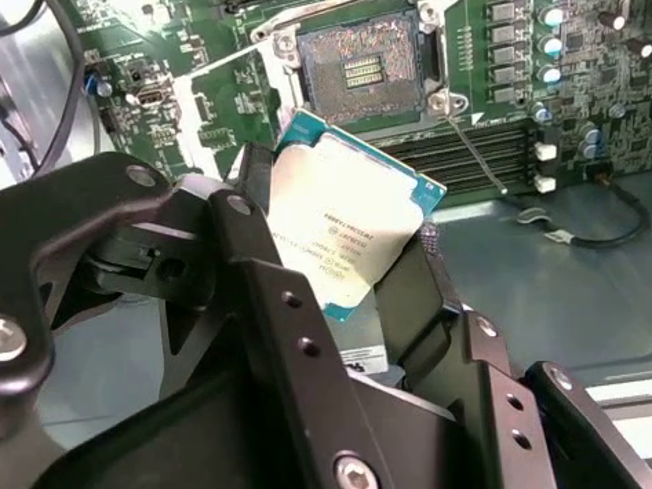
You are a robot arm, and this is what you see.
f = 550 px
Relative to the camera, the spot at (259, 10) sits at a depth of 10.3 in.
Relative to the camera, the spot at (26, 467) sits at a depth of 2.3 in.
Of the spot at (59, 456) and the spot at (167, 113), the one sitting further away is the spot at (167, 113).
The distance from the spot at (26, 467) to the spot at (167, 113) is 10.1 in.
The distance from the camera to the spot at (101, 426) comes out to 9.2 in.
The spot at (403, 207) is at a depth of 5.7 in.
